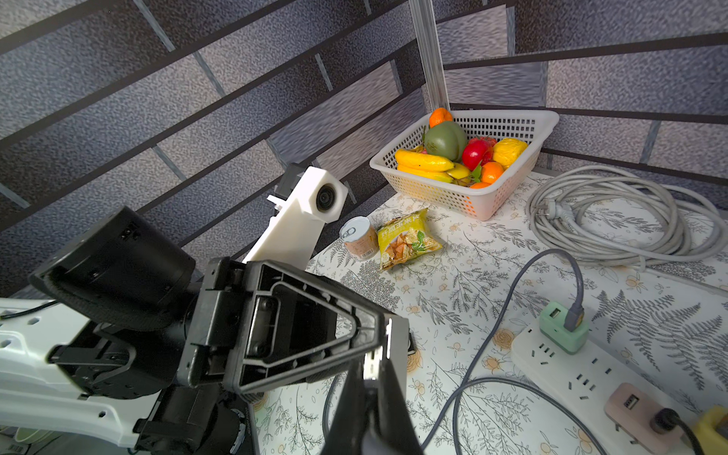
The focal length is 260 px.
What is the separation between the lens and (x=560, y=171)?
0.56 meters

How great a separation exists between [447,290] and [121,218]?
0.43 m

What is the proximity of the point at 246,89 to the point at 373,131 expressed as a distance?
0.31 m

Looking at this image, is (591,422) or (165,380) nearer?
(165,380)

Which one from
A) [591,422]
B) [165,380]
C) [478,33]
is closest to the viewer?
[165,380]

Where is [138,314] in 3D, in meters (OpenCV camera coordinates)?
(-0.154, 0.053, 0.171)

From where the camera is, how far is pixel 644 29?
35.9cm

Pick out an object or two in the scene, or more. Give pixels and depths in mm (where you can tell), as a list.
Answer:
- basket (444, 195)
- glossy snack bag (408, 240): 511 mm

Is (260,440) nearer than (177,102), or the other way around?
(260,440)

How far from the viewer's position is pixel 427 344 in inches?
15.71

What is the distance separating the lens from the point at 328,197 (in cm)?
19.9

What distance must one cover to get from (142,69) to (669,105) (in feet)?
2.71

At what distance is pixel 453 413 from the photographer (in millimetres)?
323

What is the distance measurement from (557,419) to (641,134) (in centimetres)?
44.3

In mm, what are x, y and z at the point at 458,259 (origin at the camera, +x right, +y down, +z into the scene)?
(174, 54, 484)

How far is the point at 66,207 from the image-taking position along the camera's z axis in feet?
1.44

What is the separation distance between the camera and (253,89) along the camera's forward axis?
0.51 metres

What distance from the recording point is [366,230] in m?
0.55
